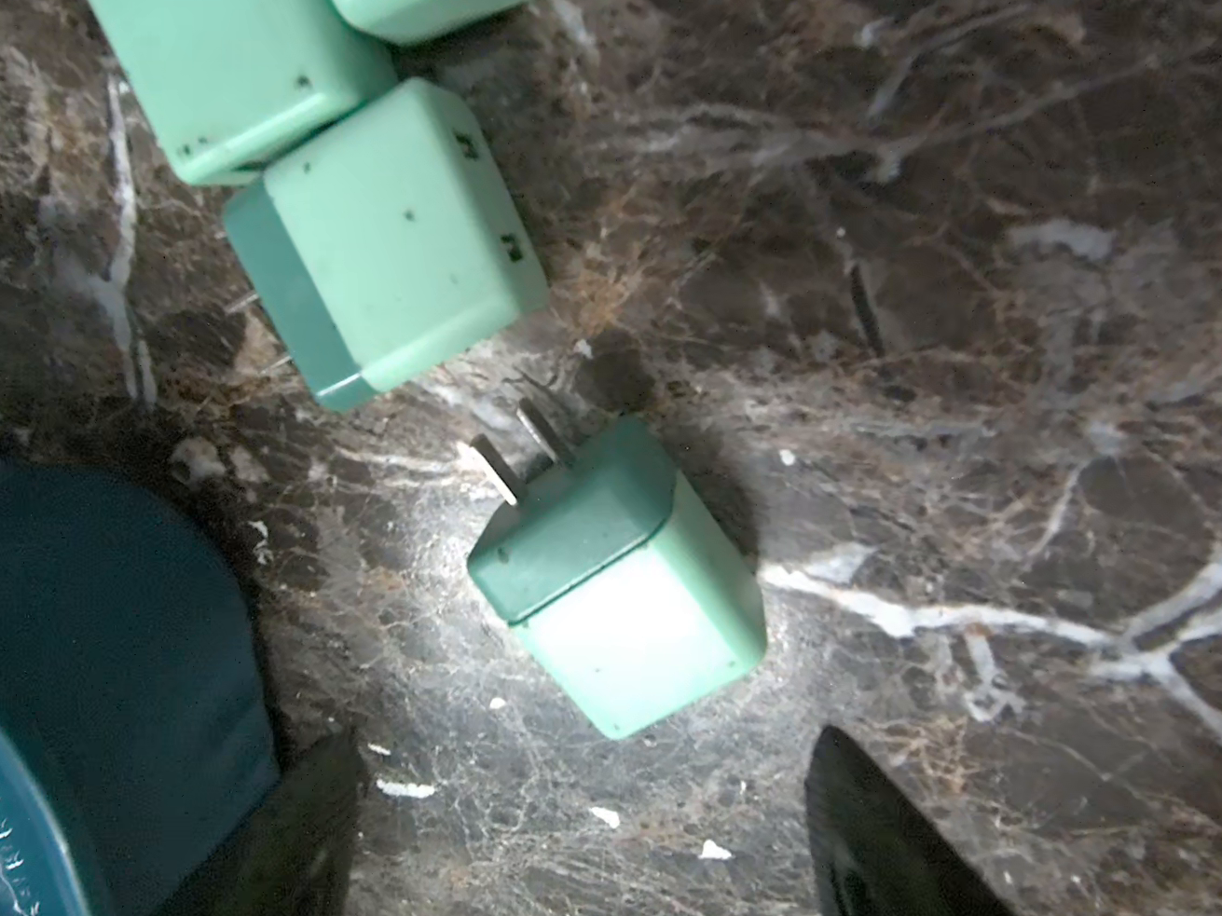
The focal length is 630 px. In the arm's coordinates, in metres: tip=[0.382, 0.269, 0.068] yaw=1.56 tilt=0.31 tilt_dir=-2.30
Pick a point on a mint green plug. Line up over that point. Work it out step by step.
Mint green plug: at (247, 66)
Where the gripper would land: (606, 649)
Error right in the image ≈ -0.061 m
Error up in the image ≈ 0.096 m
Image right, in the arm's axes = (cos(yaw), sin(yaw)) = (cos(1.56), sin(1.56)) = (0.011, 1.000)
Image up, in the arm's axes = (-sin(yaw), cos(yaw)) = (-1.000, 0.011)
Move = error right × image right + error up × image up = -0.061 × (0.011, 1.000) + 0.096 × (-1.000, 0.011) = (-0.097, -0.060) m
New position = tip + move = (0.382, 0.269) + (-0.097, -0.060) = (0.285, 0.209) m
Length of the move = √((-0.097)² + (-0.060)²) = 0.114 m
Already lined up (within 0.02 m)? 0.114 ≥ 0.02, so no
